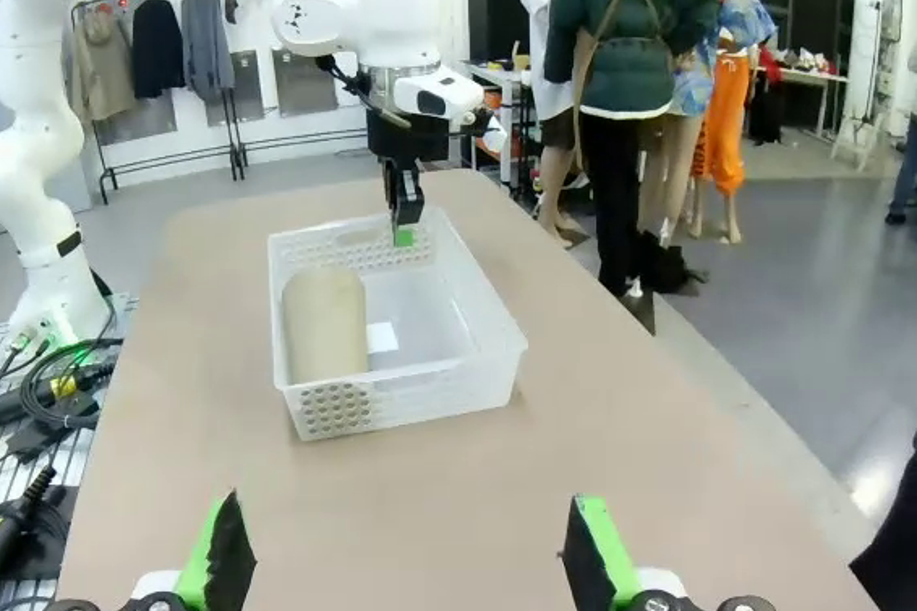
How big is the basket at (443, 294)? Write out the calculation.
True size ≈ 21.2 cm
Opposite edges: (272, 341), (502, 300)
Size in the image = √((502 - 272)² + (341 - 300)²) = 234 px
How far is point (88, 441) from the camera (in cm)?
71.2
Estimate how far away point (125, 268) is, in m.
2.654
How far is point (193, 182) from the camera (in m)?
3.632
